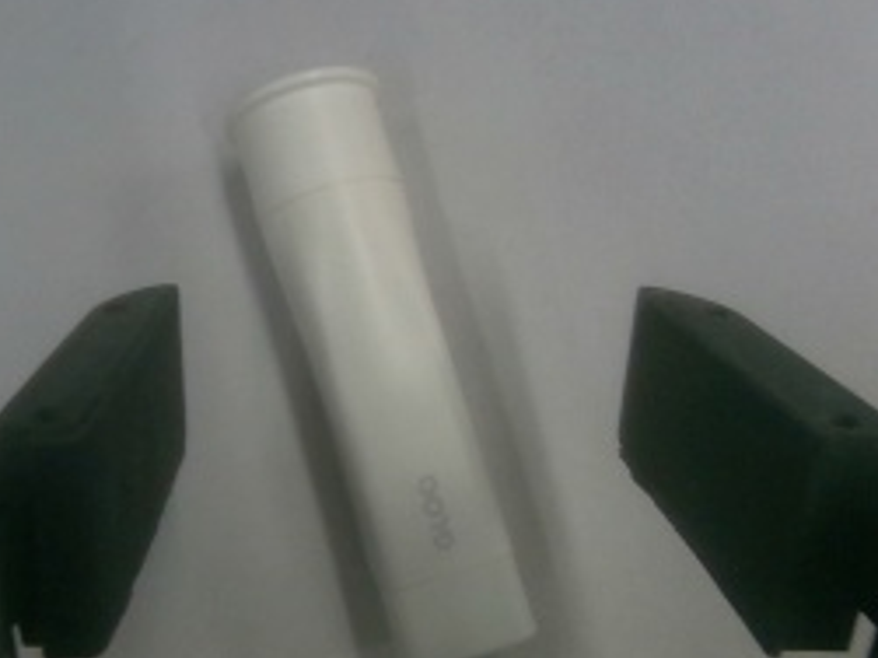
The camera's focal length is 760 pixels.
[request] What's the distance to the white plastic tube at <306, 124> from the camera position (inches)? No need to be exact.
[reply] That's 5 in.
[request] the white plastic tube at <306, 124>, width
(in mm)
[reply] That'd be about 19 mm.
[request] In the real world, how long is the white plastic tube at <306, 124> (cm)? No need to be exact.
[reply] 9 cm.
